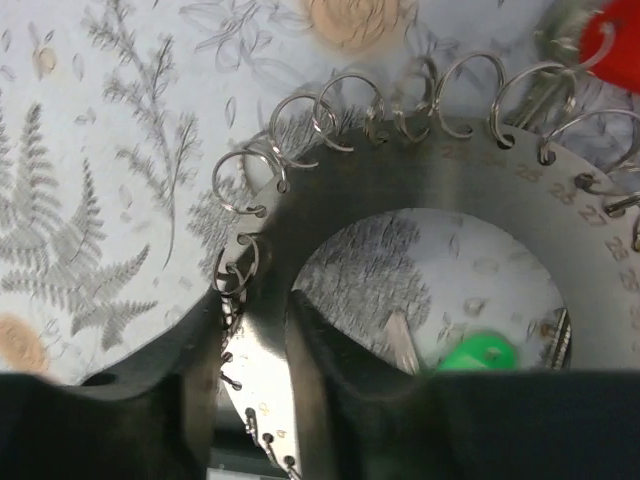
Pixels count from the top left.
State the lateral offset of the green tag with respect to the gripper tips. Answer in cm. Approximately 8.2 centimetres to the right.
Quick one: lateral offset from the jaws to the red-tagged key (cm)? Looks like 9.6 centimetres to the right.
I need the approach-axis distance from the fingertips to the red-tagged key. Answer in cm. 2.2 centimetres in the pointing direction.
